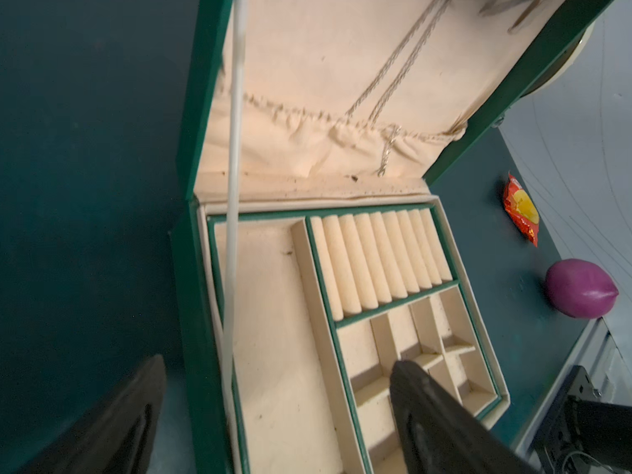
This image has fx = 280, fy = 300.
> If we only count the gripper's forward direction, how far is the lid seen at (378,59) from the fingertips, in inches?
4.4 inches
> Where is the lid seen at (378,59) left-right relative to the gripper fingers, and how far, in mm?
right 55 millimetres
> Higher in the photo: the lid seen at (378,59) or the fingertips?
the lid seen at (378,59)
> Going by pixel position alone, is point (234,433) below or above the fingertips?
below
